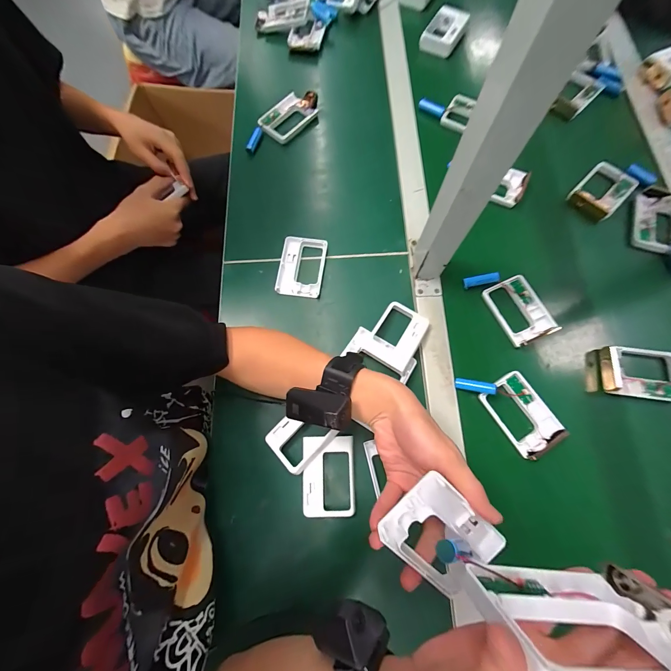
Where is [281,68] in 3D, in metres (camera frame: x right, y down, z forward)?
(-0.121, -0.598, 0.675)

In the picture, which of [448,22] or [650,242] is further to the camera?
[448,22]

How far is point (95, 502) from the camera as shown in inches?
7.75

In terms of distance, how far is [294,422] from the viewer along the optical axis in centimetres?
40.0

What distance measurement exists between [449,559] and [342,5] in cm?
93.1

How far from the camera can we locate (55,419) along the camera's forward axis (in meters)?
0.197

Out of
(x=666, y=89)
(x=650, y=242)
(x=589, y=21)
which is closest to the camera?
(x=589, y=21)

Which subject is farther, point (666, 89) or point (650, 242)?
point (666, 89)

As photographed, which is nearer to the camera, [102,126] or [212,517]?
[212,517]

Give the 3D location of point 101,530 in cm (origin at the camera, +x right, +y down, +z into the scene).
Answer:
(-14.8, 12.4, 19.1)

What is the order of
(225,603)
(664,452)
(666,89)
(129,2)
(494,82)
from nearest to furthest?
(494,82)
(225,603)
(664,452)
(666,89)
(129,2)

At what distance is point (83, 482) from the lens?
0.648 feet

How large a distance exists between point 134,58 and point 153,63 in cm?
12.9

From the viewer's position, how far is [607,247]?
494mm

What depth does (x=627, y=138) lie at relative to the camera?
54.5cm

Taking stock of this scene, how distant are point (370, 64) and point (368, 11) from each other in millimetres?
173

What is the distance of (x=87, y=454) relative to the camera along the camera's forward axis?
0.674 feet

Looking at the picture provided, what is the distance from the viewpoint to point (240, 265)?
487 millimetres

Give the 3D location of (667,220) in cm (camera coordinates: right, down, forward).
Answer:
(54.5, -18.9, 49.3)

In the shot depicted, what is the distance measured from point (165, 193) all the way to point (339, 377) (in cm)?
46.6

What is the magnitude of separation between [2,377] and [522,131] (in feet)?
1.272

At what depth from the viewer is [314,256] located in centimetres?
48.4

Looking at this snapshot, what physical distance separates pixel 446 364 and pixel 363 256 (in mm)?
211
